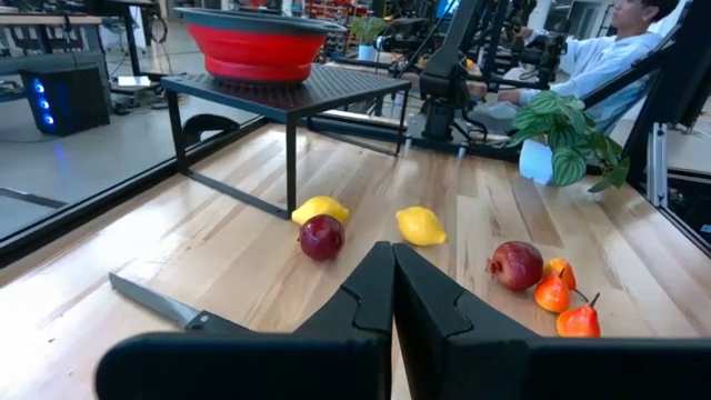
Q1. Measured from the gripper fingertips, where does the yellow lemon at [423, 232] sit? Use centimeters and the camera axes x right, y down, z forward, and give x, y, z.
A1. [6.5, 1.5, 30.2]

